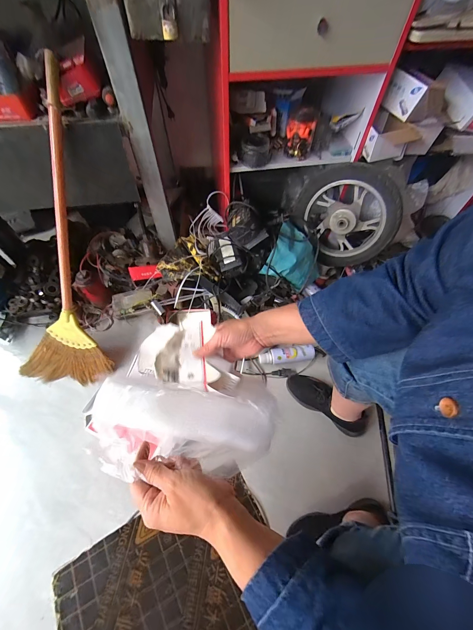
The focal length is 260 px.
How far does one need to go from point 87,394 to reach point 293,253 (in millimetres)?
818

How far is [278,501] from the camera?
703mm

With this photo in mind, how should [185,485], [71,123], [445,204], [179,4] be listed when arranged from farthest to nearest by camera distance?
[445,204] → [71,123] → [179,4] → [185,485]

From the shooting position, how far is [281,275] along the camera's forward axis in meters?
0.92

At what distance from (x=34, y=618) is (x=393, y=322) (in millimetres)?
987

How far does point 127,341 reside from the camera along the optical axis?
3.197ft

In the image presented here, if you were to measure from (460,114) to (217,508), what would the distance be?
4.052 feet

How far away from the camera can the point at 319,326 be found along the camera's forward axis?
0.39 metres

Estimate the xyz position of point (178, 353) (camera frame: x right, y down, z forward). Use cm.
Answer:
(-9.5, 6.3, 43.4)

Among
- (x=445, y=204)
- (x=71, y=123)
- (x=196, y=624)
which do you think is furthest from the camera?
(x=445, y=204)

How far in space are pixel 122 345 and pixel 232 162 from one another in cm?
73.0

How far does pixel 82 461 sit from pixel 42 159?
83.3 centimetres

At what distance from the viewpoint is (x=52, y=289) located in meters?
0.97

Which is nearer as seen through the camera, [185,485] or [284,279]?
[185,485]

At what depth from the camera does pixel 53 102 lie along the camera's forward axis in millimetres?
583

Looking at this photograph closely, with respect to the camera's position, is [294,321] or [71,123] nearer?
[294,321]

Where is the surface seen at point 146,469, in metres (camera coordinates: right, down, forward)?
(-0.100, 0.171, 0.292)

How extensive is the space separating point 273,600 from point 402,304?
33.8cm

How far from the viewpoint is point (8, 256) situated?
1024 mm

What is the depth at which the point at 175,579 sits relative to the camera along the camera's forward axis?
422 mm

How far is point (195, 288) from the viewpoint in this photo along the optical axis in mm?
953

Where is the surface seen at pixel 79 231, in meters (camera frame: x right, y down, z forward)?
(-0.703, -0.374, 1.190)

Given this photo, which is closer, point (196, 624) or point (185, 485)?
point (185, 485)
